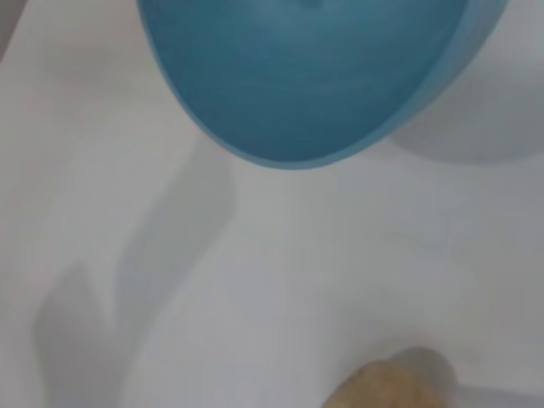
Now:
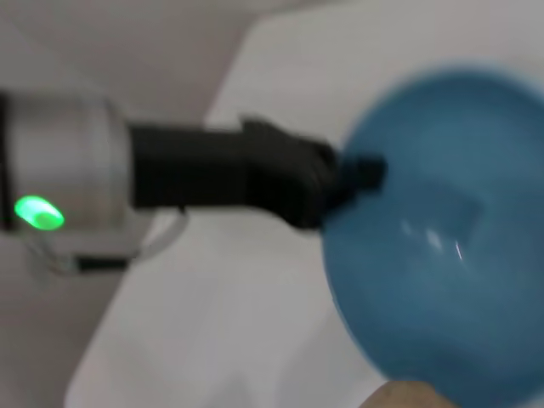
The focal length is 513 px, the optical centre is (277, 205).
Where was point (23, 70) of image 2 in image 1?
out of view
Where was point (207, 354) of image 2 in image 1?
[41, 236]
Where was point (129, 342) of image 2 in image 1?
out of view
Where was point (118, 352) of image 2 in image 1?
out of view
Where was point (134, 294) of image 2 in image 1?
out of view
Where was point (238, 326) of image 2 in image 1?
[72, 202]
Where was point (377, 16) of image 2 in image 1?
out of view
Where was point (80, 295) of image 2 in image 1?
out of view
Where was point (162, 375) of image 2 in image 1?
out of view
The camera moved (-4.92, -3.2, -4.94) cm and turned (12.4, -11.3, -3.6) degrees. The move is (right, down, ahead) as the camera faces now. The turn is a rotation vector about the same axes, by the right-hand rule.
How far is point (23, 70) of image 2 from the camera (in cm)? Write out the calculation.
Same point in image 1: out of view, so can't triangulate
Estimated depth ≈ 98.1 cm
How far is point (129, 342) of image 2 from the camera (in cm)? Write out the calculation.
Same point in image 1: out of view, so can't triangulate
Estimated depth ≈ 64.6 cm
